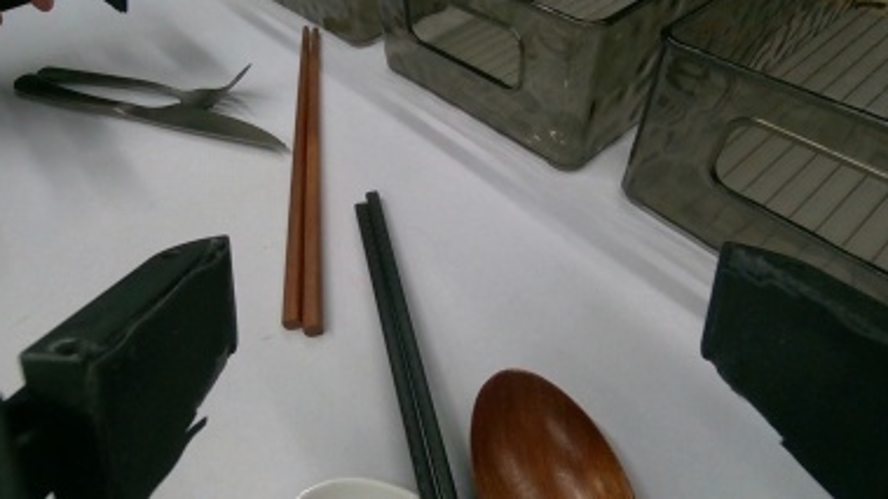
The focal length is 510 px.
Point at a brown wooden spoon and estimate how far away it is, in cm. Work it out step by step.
Position in the image: (542, 455)
Opposite edges: (472, 434), (600, 434)
Span in the image = 600 - 472 = 128 px
Actual span ≈ 3.8 cm
Distance = focal length * actual span / span in the image = 510 * 3.8 / 128 = 15.1 cm
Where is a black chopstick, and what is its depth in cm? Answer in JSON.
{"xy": [429, 458], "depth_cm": 15.6}
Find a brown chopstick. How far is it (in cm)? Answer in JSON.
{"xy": [305, 289], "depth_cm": 20.7}
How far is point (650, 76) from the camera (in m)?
0.24
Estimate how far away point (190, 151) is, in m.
0.29
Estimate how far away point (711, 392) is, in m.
0.17
